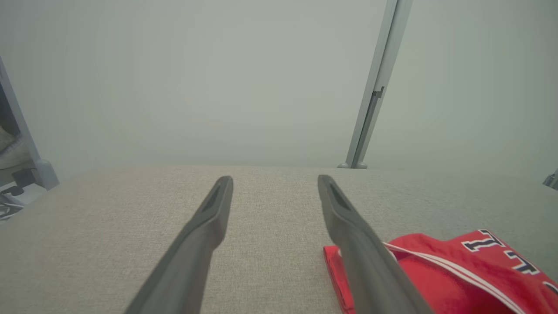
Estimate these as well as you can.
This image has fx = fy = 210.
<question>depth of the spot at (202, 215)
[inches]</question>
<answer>Its depth is about 3.1 in.</answer>
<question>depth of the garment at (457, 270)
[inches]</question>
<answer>Its depth is about 6.7 in.</answer>
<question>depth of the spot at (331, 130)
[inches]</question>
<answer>Its depth is about 27.0 in.</answer>
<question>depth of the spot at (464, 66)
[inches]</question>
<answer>Its depth is about 25.3 in.</answer>
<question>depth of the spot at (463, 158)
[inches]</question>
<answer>Its depth is about 31.8 in.</answer>
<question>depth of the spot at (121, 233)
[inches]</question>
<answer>Its depth is about 9.3 in.</answer>
